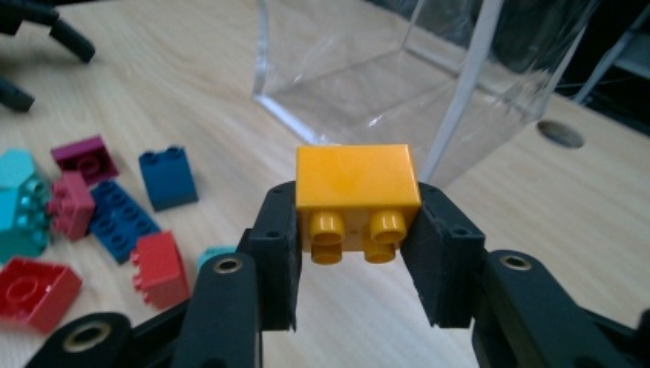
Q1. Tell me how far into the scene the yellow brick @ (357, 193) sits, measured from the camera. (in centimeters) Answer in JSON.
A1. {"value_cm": 8.7}

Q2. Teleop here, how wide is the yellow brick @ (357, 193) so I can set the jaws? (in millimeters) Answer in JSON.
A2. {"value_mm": 32}

